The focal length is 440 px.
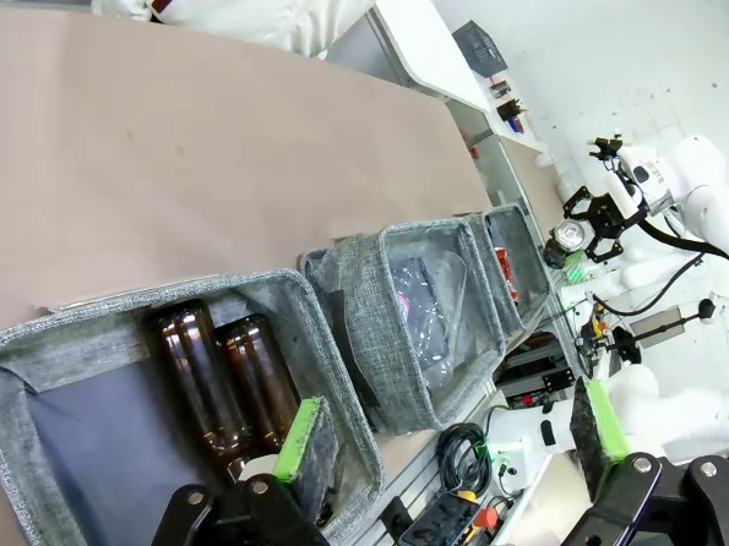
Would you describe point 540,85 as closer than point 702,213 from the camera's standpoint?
No

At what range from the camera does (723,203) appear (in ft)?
1.686

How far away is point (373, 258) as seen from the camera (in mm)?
428

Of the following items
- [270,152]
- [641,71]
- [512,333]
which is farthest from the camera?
[641,71]

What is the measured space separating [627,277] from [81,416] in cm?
195.2

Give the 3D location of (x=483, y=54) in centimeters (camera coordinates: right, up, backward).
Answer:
(52.6, 97.7, -177.1)

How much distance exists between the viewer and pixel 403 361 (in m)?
0.422

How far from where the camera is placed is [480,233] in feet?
2.335

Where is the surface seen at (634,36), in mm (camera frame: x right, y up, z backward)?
(1877, 1674, -2390)

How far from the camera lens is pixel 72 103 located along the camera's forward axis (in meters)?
0.327

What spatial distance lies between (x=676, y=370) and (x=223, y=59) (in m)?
3.477

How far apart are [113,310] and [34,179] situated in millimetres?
162

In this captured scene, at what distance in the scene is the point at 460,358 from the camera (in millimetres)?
656

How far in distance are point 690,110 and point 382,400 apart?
3.151 meters

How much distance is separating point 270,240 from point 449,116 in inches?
30.03

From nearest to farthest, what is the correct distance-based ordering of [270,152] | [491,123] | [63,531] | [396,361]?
[63,531]
[396,361]
[270,152]
[491,123]

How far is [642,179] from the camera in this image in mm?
606

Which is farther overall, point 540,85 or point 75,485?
point 540,85

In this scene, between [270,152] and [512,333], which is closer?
[270,152]

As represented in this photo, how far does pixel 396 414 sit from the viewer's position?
1.448 feet

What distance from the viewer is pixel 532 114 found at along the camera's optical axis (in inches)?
120.31

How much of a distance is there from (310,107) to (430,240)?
265 mm

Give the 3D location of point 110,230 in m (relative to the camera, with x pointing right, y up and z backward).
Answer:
(-0.213, 0.036, -0.330)
